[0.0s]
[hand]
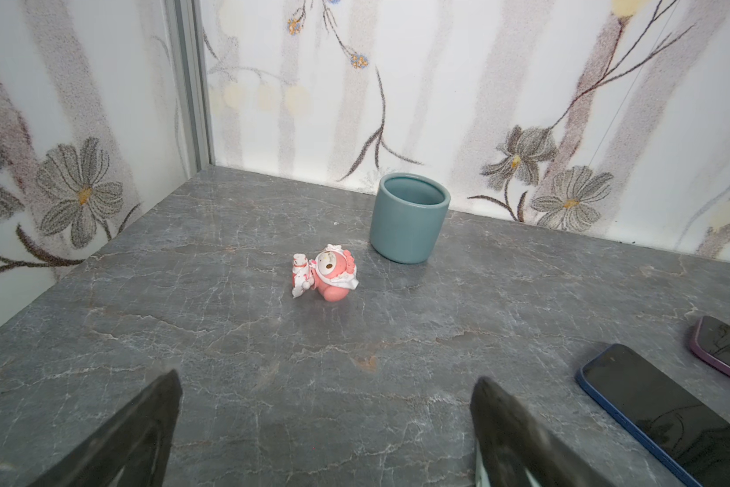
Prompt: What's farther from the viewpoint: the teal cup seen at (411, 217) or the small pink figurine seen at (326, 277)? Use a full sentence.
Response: Ranking the teal cup seen at (411, 217) and the small pink figurine seen at (326, 277) by depth, the farther comes out as the teal cup.

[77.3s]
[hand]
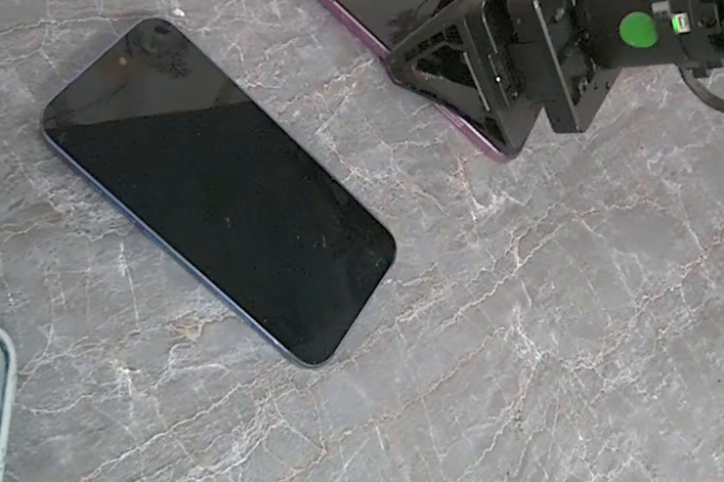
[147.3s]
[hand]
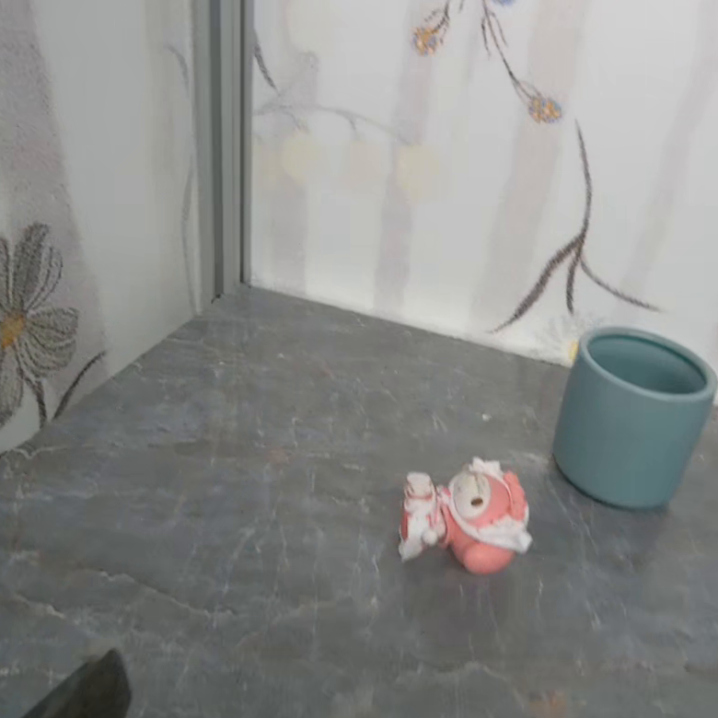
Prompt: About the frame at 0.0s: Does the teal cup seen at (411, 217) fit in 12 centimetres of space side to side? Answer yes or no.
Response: yes

